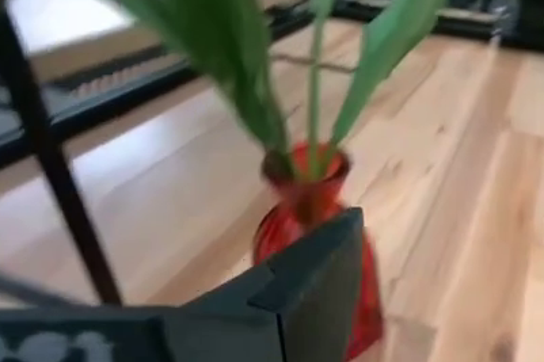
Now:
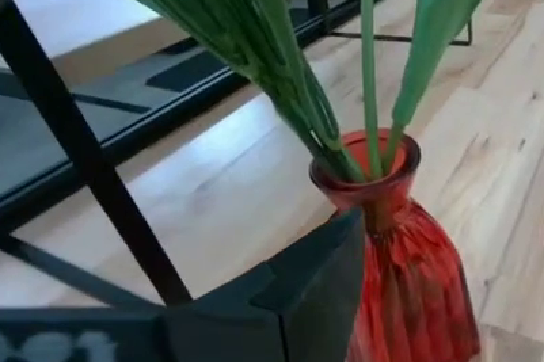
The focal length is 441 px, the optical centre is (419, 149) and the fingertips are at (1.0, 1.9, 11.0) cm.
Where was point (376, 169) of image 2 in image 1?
[315, 173]
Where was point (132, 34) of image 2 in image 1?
[97, 41]
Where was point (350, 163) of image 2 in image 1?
[294, 164]
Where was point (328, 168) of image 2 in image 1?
[277, 166]
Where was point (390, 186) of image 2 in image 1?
[324, 189]
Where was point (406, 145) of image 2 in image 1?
[340, 156]
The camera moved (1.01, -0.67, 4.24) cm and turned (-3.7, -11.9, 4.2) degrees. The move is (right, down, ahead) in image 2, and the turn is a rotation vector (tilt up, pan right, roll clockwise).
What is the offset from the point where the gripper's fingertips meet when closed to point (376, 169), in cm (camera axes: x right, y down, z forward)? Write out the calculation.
In image 1: (315, 173)
Lens distortion: small
Without the rotation = (315, 173) rotated by (3.7, 11.9, -4.2) degrees = (409, 148)
Parallax in x = 409 - 376 = 33 px
Pixels from centre = 409 - 419 = -10 px
Depth = (focal length * move right - pixels from centre * move ahead) / parallax = (441 * 1.01 - (-10) * 4.24) / 33 = (445.41 - (-42.4)) / 33 = 487.81 / 33 = 14.8 cm
Right of the camera = (x - centre x) * depth / focal length = (376 - 419) * 14.8 / 441 = -1.4 cm
Down from the camera = (y - centre y) * depth / focal length = (169 - 149) * 14.8 / 441 = 0.7 cm
From the fingertips = (right, down, depth) - fingertips = (-1.4, 0.7, 14.8) - (1.0, 1.9, 11.0) = (-2.4, -1.2, 3.8) cm
If I closed now, would that point be between the fingertips? no
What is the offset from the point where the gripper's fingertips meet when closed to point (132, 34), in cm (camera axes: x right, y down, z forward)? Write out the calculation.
In image 1: (97, 41)
Lens distortion: small
Without the rotation = (97, 41) rotated by (3.7, 11.9, -4.2) degrees = (210, 43)
Parallax in x = 210 - 132 = 78 px
Pixels from centre = 210 - 419 = -209 px
Depth = (focal length * move right - pixels from centre * move ahead) / parallax = (441 * 1.01 - (-209) * 4.24) / 78 = (445.41 - (-886.16)) / 78 = 1331.57 / 78 = 17.1 cm
Right of the camera: about -11.3 cm
Down from the camera: about -4.5 cm
From the fingertips = (right, down, depth) - fingertips = (-11.3, -4.5, 17.1) - (1.0, 1.9, 11.0) = (-12.3, -6.4, 6.1) cm
If I closed now, would that point be between the fingertips? no
